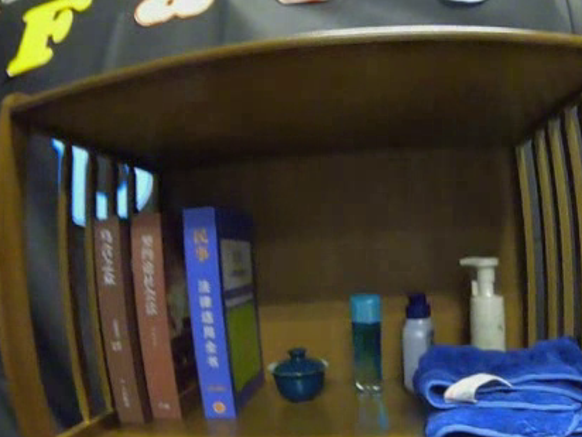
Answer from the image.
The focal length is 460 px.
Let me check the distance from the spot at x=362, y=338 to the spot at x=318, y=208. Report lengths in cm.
23.1 centimeters

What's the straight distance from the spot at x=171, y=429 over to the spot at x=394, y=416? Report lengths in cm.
24.7 centimeters

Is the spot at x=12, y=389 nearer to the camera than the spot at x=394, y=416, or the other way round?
the spot at x=12, y=389

